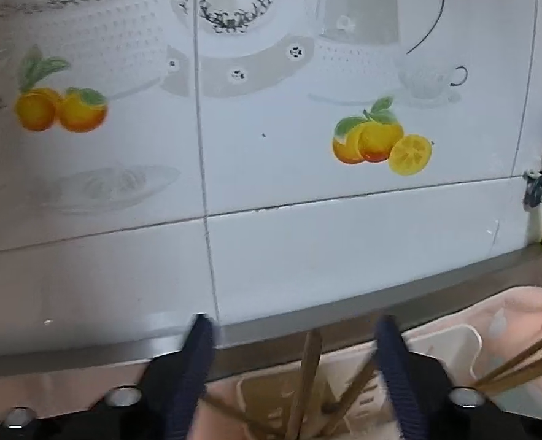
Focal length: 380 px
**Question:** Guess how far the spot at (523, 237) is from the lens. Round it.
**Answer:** approx. 42cm

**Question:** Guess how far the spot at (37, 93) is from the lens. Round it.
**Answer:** approx. 20cm

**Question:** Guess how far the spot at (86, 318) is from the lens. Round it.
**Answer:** approx. 29cm

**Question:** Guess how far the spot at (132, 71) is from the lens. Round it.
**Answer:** approx. 22cm

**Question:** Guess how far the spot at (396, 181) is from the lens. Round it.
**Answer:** approx. 32cm

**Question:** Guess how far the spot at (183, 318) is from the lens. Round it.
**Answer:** approx. 32cm

